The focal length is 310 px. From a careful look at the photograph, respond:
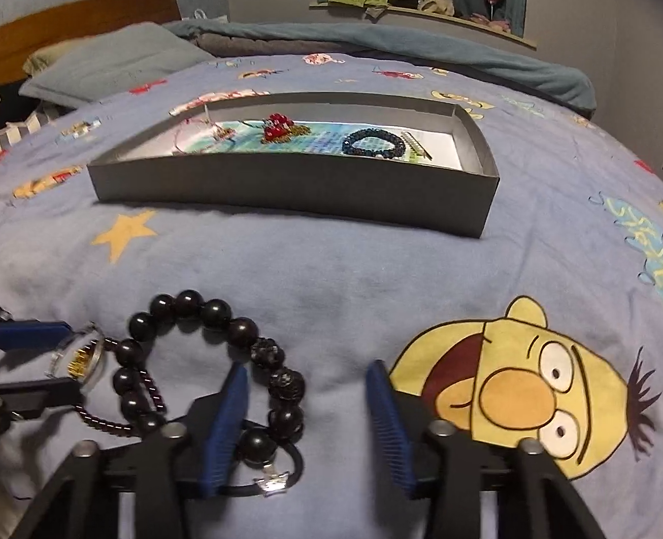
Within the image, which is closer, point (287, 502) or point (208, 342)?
point (287, 502)

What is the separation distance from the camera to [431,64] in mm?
926

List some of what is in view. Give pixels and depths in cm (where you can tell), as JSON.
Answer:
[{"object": "black hair tie", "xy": [274, 474]}, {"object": "big black bead bracelet", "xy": [207, 367]}, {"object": "grey box", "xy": [294, 189], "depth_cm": 16.1}, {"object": "blue bracelet", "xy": [374, 143]}]

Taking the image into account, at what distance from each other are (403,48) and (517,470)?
1254 millimetres

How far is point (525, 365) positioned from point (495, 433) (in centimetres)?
3.2

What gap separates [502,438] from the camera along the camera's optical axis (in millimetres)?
95

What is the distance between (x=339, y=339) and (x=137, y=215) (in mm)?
163

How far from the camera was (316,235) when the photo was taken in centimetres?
15.2

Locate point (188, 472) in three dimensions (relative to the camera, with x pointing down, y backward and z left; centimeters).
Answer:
(4.8, -5.7, 3.4)

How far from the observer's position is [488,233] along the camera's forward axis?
0.495 ft

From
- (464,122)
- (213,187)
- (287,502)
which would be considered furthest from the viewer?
(464,122)

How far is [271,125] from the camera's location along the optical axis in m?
0.282

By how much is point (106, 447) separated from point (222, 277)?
10.0cm

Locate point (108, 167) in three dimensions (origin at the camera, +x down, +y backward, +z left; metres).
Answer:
(-0.081, -0.181, 0.163)

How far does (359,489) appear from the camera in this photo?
0.305ft

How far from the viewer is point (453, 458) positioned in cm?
6.3

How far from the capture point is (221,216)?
0.562 ft

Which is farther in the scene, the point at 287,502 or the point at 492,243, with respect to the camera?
the point at 492,243
